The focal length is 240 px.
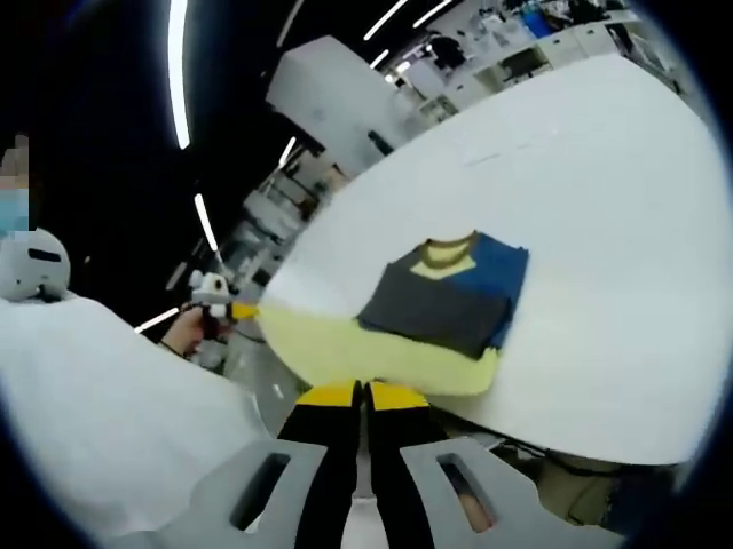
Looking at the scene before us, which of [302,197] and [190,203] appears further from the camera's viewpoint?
[302,197]

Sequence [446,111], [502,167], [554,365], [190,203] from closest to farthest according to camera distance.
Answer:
[554,365] → [502,167] → [446,111] → [190,203]

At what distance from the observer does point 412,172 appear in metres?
0.888

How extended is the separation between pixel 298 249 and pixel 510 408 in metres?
1.741

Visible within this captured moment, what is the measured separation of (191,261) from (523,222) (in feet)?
22.287

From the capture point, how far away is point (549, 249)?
261 mm

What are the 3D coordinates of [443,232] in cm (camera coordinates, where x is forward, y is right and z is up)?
(48.9, 17.1, 9.0)

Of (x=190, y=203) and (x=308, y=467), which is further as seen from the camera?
(x=190, y=203)

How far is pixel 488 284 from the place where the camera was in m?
0.312

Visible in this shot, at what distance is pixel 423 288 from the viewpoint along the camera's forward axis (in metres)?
0.423

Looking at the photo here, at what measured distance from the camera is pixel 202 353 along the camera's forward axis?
4856 millimetres

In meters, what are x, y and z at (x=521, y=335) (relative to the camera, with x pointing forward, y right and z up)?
(0.235, 0.186, -0.071)

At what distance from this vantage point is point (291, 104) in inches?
112.74

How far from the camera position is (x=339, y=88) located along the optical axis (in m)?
2.356

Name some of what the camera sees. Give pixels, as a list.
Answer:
- yellow hem [344, 349]

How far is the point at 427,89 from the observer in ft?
6.339

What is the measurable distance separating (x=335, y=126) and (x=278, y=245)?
11.216 ft

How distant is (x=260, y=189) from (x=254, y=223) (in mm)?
852
